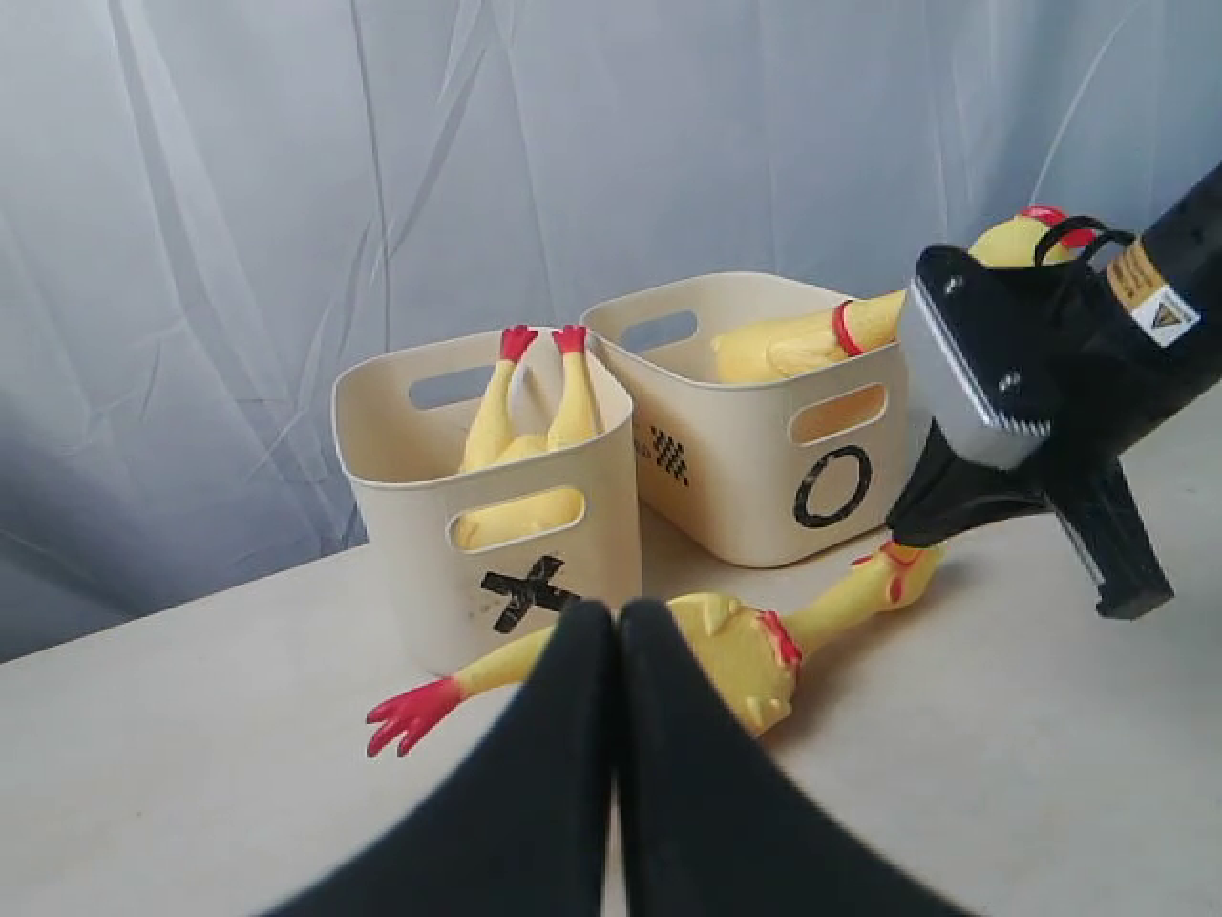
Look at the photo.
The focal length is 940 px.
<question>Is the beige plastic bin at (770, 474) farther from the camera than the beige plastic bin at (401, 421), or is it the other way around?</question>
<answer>The beige plastic bin at (401, 421)</answer>
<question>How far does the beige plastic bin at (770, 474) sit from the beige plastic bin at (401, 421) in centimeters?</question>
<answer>29.3 cm</answer>
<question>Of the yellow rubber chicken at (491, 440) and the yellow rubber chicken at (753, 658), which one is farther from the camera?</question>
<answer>The yellow rubber chicken at (491, 440)</answer>
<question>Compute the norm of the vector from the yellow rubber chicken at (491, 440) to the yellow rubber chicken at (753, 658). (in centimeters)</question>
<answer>23.6 cm</answer>
